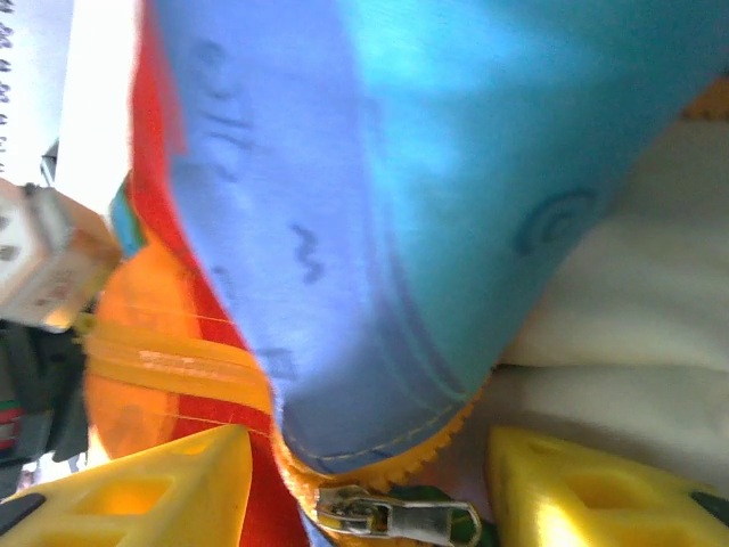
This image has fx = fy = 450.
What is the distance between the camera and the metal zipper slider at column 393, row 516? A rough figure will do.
8 centimeters

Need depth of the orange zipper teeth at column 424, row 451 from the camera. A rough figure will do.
8 centimeters

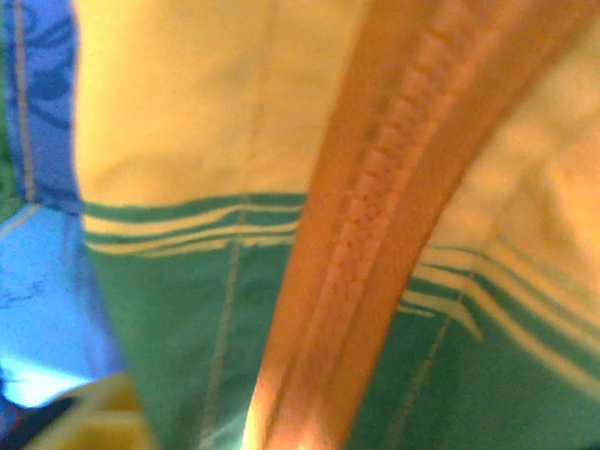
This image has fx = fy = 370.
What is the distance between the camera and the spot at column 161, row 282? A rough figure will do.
8 centimeters

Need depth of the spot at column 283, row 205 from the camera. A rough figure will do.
9 centimeters

